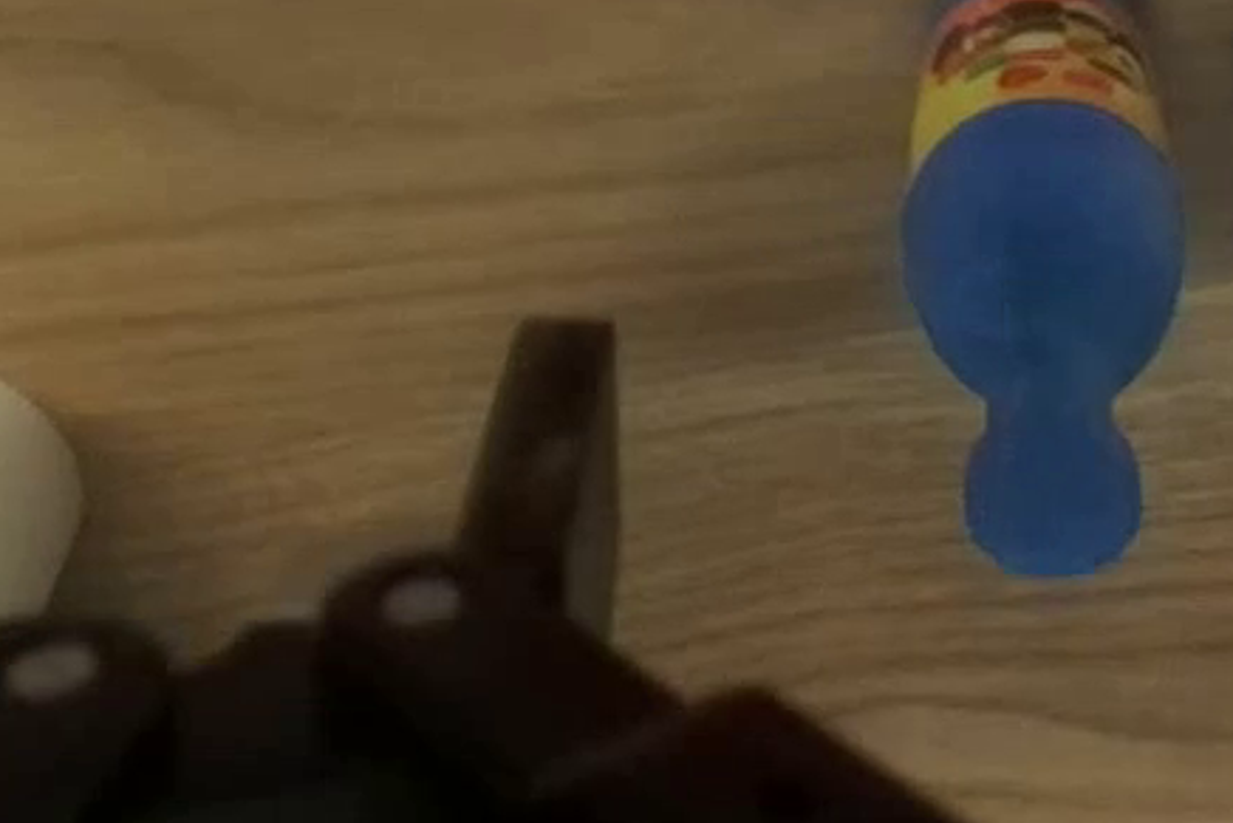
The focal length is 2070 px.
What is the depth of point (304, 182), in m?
0.32
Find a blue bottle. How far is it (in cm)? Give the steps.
Position in the image: (1036, 188)
Edges: (903, 263), (1180, 263)
Apparent size = 1180 - 903 = 277 px
True size ≈ 3.1 cm
Distance from the camera = focal length × true size / apparent size = 2070 × 3.1 / 277 = 23.2 cm
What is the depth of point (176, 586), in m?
0.35
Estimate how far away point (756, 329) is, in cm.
32.2
